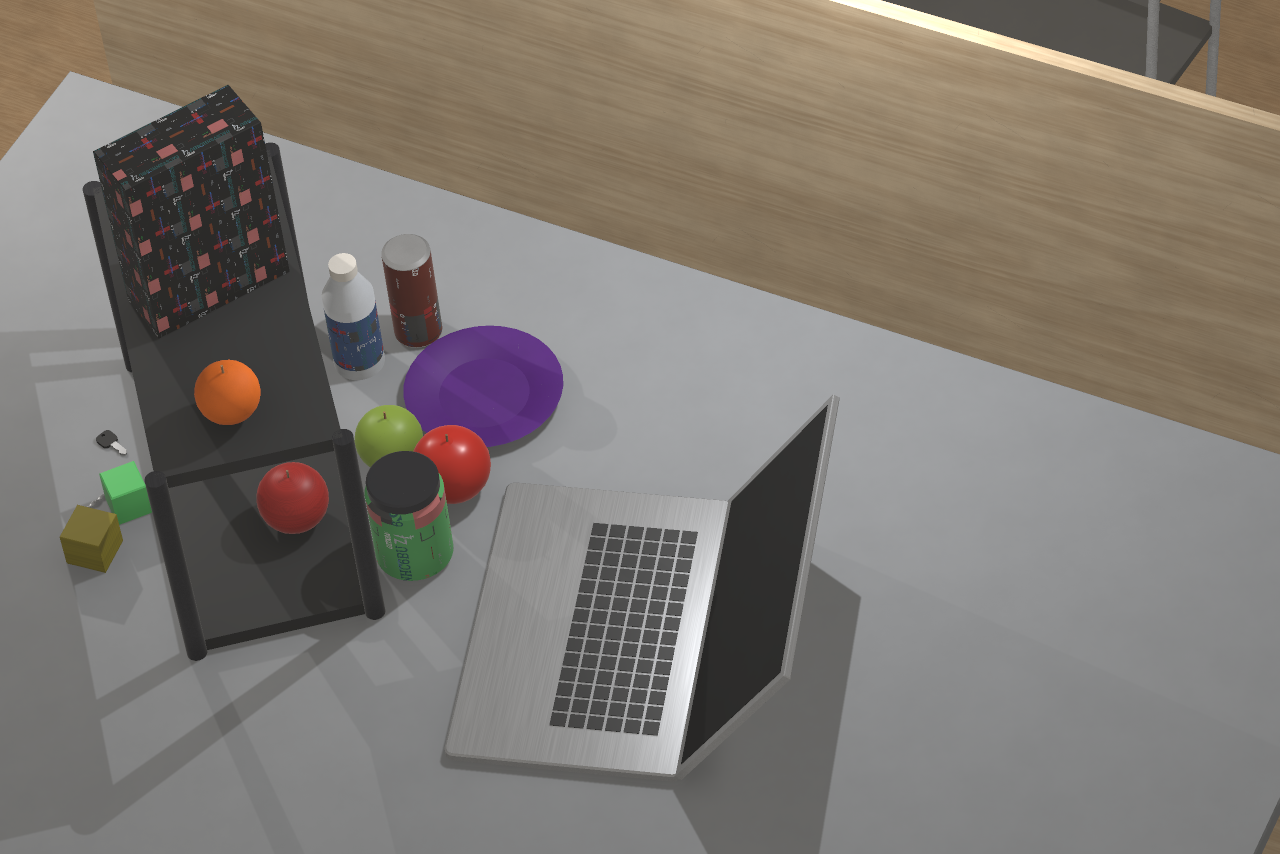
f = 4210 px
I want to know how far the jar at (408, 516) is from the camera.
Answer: 4.31 meters.
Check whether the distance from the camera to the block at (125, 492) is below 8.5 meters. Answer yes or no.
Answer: Yes.
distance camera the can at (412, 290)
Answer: 4.52 meters.
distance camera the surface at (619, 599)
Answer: 4.34 meters.
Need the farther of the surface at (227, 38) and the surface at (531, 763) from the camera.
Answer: The surface at (227, 38).
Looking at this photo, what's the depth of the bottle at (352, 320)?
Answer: 4.50 meters.
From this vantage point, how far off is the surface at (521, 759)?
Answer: 4.22 meters.
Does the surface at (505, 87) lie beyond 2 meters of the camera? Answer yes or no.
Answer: Yes.
